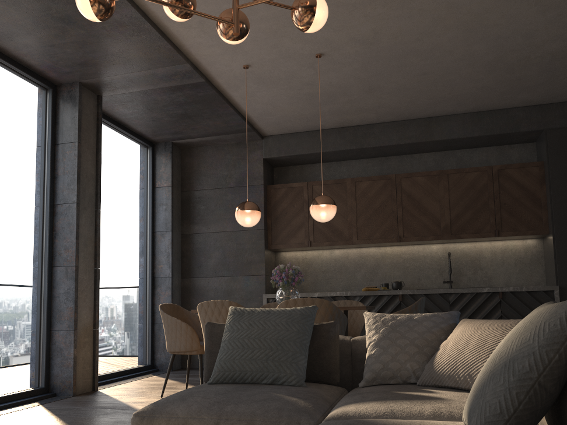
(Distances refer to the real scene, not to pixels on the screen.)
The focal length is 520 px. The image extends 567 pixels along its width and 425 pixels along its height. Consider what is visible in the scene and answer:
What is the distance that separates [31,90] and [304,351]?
384cm

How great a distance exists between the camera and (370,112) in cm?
622

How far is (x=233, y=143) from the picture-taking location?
7066 millimetres

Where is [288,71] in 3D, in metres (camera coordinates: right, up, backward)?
(0.05, 1.36, -5.15)

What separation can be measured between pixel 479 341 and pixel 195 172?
213 inches

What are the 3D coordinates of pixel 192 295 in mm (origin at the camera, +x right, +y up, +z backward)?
(-1218, -1111, -6839)

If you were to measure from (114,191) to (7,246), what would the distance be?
1785 millimetres

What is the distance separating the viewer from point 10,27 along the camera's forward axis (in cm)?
417

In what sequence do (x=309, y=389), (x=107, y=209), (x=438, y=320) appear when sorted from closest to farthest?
(x=309, y=389), (x=438, y=320), (x=107, y=209)

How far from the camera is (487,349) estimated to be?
220 cm

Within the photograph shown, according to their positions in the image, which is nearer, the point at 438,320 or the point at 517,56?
the point at 438,320

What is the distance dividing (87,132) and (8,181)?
3.25 ft

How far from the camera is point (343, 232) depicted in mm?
6596

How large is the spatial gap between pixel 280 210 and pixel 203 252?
3.88 feet

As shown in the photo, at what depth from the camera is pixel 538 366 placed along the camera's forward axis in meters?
1.24

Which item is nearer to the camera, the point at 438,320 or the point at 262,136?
the point at 438,320

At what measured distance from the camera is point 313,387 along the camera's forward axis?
8.15 feet

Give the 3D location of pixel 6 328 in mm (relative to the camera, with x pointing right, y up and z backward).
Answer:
(-2357, -984, -4294)

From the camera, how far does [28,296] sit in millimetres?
4576

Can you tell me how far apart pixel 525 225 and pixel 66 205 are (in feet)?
16.5

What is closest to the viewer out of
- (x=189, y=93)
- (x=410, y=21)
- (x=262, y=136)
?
(x=410, y=21)

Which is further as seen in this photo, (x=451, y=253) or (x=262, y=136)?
(x=262, y=136)

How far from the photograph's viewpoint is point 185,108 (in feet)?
19.2
